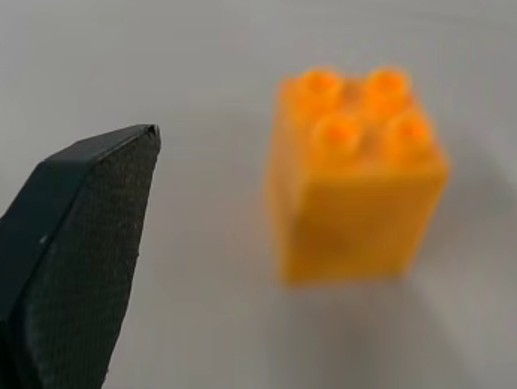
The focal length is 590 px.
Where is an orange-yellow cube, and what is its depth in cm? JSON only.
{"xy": [353, 171], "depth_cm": 12.5}
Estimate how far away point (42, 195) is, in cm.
6.9
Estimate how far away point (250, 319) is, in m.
0.131
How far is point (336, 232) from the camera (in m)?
0.134
